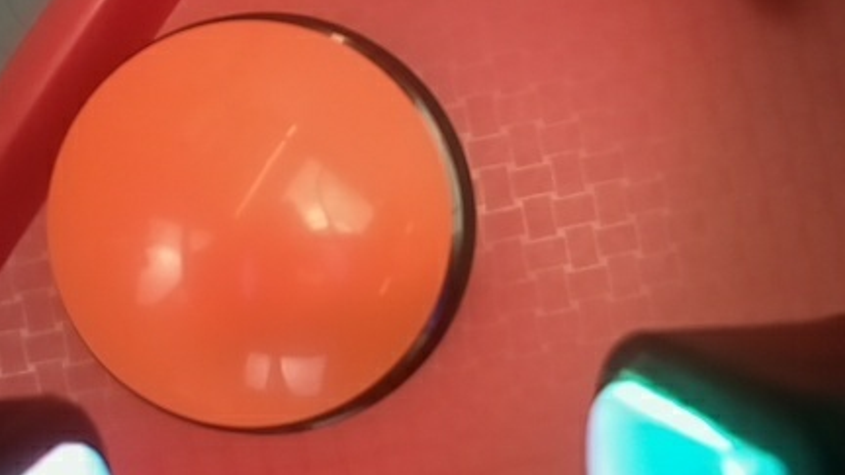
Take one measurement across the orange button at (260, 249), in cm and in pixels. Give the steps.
Physical size: about 7.0 cm
Endpoints: (260, 14), (260, 431)
Size in pixels = 431 - 14 = 417 px
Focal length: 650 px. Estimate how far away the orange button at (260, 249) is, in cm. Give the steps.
Distance from the camera = focal length * physical size / size in pixels = 650 * 7.0 / 417 = 10.9 cm
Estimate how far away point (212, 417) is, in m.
0.11
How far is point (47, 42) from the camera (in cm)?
12.1
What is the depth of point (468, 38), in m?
0.14
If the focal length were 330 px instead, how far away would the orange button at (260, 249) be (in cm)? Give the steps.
Distance from the camera = focal length * physical size / size in pixels = 330 * 7.0 / 417 = 5.5 cm
